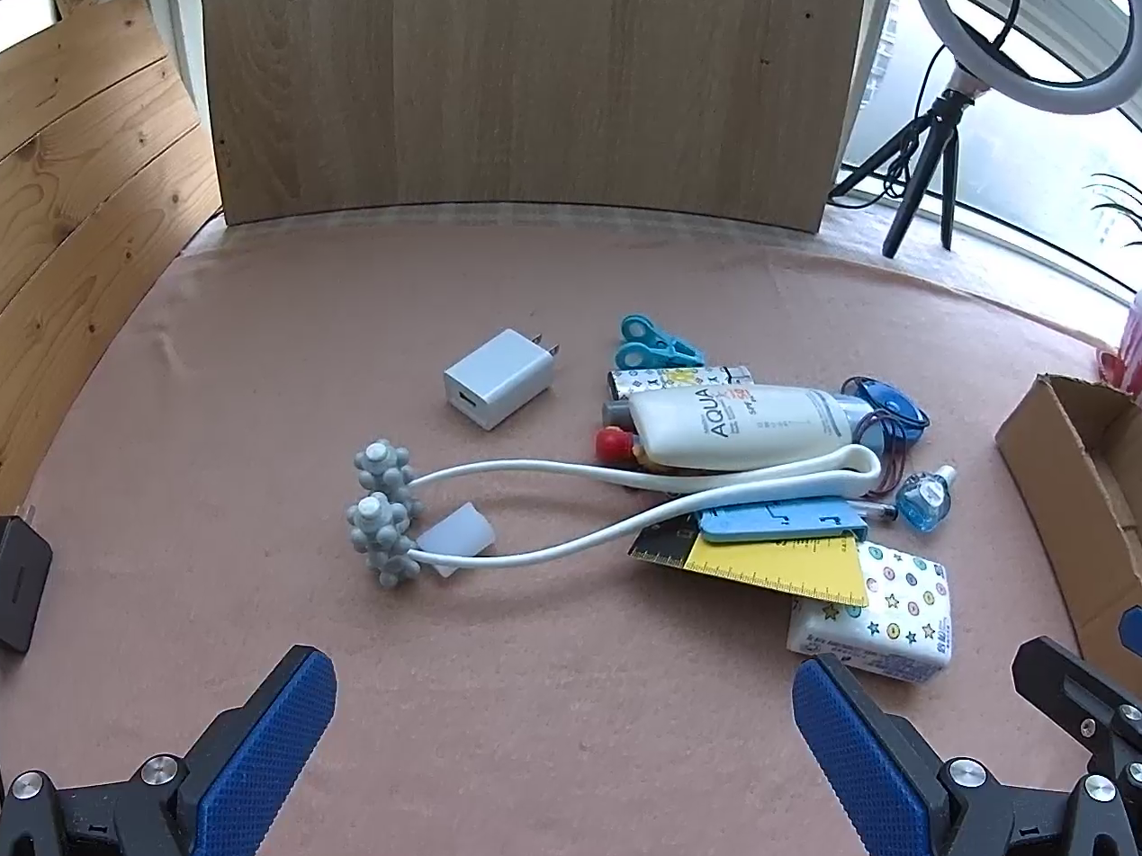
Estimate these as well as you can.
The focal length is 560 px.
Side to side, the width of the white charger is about 5.3 centimeters.
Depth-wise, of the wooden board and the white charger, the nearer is the white charger.
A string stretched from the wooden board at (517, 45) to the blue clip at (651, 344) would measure 27.2 centimeters.
